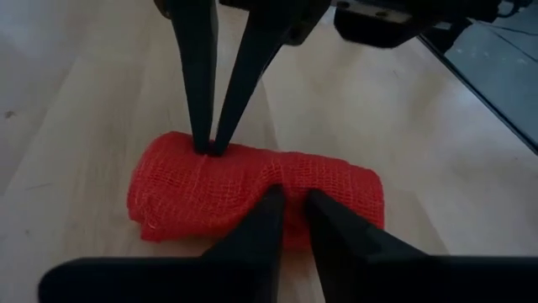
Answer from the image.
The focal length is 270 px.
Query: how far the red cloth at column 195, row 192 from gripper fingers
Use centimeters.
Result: Close to 4.0 centimeters.
